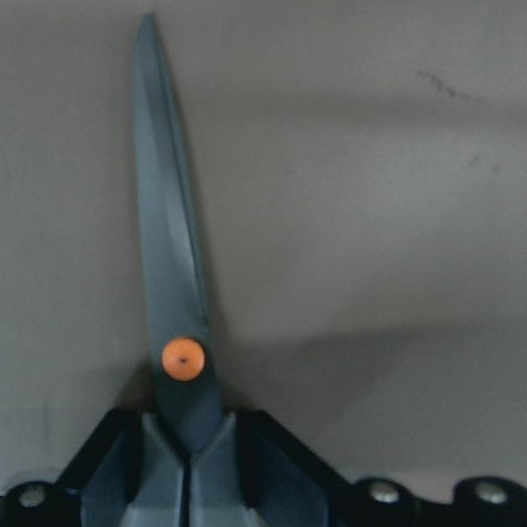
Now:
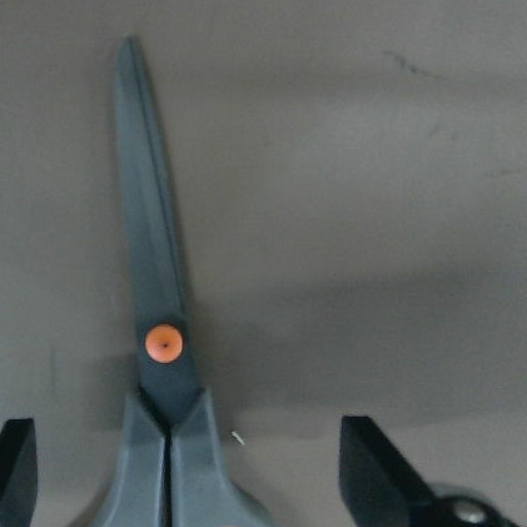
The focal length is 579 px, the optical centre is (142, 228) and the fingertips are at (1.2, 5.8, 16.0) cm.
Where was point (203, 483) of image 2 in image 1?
[225, 523]
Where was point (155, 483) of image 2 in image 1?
[173, 521]
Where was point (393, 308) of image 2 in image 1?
[428, 353]
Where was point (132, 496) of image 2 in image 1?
out of view
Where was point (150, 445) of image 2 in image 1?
[168, 476]
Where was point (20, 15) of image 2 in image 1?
[20, 25]
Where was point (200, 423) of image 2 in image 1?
[222, 455]
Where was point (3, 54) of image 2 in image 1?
out of view
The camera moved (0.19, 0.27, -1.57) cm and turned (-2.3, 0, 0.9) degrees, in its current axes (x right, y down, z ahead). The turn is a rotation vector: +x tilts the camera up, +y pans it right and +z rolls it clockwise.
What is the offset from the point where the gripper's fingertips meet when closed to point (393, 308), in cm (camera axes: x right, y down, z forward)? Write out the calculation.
Same point in image 1: (428, 353)
Lens distortion: small
Without the rotation = (428, 353) rotated by (2.3, 0, -0.9) degrees = (428, 324)
Shift in x = 428 - 393 = 35 px
Pixels from centre = 428 - 142 = 286 px
Depth = (focal length × move right - pixels from centre × move ahead) / shift = (579 × 0.19 - 286 × (-1.57)) / 35 = (110.01 - (-449.02)) / 35 = 559.03 / 35 = 16.0 cm
Right of the camera = (x - centre x) × depth / focal length = (393 - 142) × 16.0 / 579 = 6.9 cm
Down from the camera = (y - centre y) × depth / focal length = (308 - 228) × 16.0 / 579 = 2.2 cm
From the fingertips = (right, down, depth) - fingertips = (6.9, 2.2, 16.0) - (1.2, 5.8, 16.0) = (5.7, -3.6, 0.0) cm
Would closing now pinch that exact spot? no
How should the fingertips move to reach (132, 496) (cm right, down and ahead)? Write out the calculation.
Same point in image 1: out of view, so can't triangulate
Depth by eye ≈ 16.1 cm
Right of the camera = (x - centre x) × depth / focal length = (132 - 142) × 16.1 / 579 = -0.3 cm
Down from the camera = (y - centre y) × depth / focal length = (496 - 228) × 16.1 / 579 = 7.5 cm
From the fingertips = (right, down, depth) - fingertips = (-0.3, 7.5, 16.1) - (1.2, 5.8, 16.0) = (-1.5, 1.7, 0.1) cm
Would closing now pinch that exact spot? maybe
